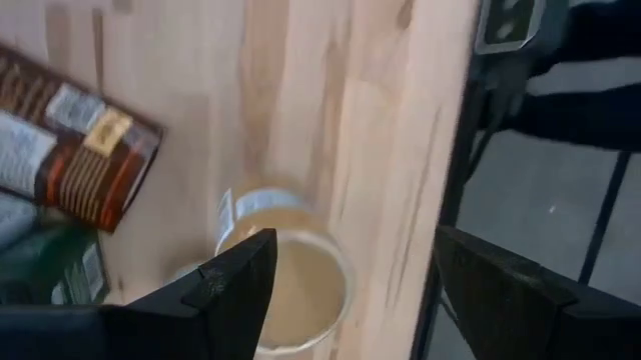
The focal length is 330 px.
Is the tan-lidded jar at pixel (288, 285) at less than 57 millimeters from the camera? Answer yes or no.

no

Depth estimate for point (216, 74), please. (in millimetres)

204 millimeters

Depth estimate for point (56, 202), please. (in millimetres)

187 millimeters

